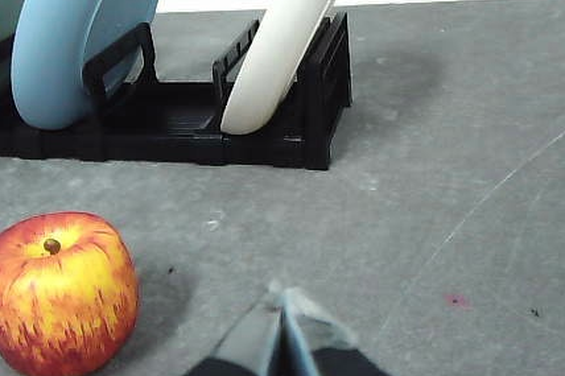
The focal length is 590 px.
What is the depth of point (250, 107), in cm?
39.7
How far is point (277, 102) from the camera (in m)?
0.40
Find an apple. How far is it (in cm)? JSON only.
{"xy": [54, 276], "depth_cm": 25.1}
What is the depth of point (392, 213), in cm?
36.9
